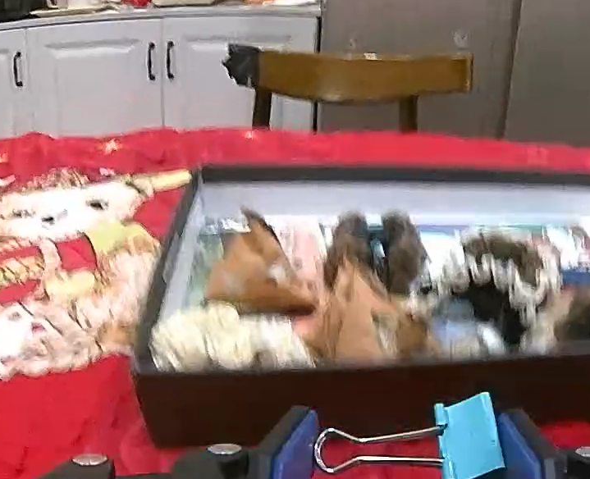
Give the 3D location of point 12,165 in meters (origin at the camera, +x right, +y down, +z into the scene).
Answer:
(-0.266, -0.071, 0.529)

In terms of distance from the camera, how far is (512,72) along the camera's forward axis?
1.348 metres

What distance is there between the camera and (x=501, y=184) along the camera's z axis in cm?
41.3

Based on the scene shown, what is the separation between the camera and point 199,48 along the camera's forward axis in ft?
5.600

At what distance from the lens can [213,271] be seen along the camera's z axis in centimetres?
31.4

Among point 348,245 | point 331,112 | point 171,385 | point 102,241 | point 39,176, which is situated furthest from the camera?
point 331,112

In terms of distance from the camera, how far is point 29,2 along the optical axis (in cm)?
171.7

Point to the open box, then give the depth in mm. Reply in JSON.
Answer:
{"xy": [410, 396], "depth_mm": 221}

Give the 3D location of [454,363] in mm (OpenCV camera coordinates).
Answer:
(57, 45, 215)

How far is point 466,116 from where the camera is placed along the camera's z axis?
4.603 ft

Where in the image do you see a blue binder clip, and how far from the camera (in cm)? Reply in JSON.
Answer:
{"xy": [469, 439], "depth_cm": 13.7}

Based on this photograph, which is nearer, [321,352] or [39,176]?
[321,352]

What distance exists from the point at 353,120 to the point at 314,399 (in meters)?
1.285

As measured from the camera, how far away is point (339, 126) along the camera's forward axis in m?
1.480

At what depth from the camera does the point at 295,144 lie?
1.865 ft

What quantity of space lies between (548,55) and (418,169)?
1.117 m

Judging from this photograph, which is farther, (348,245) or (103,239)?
(103,239)

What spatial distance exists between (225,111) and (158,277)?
5.102 feet

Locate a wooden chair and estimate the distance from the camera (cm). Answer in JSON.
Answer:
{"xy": [365, 80], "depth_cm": 109.0}

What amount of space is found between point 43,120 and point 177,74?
18.12 inches
